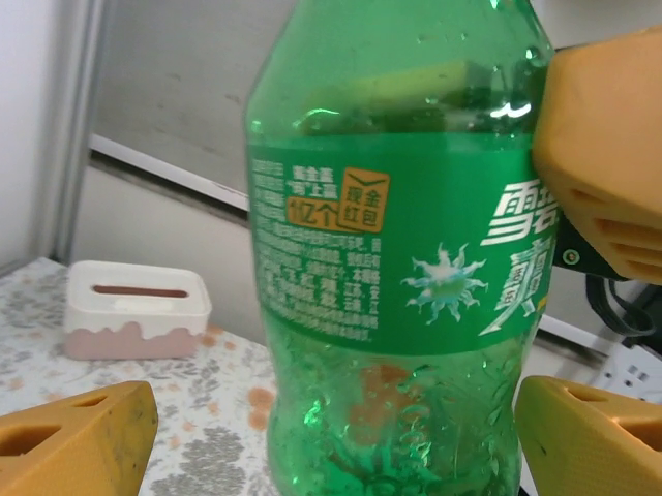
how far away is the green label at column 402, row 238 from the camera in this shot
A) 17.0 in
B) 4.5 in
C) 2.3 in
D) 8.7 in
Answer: C
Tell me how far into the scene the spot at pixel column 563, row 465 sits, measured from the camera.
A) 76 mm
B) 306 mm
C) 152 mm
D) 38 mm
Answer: A
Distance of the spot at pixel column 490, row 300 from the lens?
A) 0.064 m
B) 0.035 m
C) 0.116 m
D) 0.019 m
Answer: A
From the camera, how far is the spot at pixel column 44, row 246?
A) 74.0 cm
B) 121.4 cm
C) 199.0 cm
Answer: A
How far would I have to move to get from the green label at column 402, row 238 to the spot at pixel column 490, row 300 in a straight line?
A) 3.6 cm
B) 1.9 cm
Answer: B
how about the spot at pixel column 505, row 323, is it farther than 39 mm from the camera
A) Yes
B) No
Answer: A
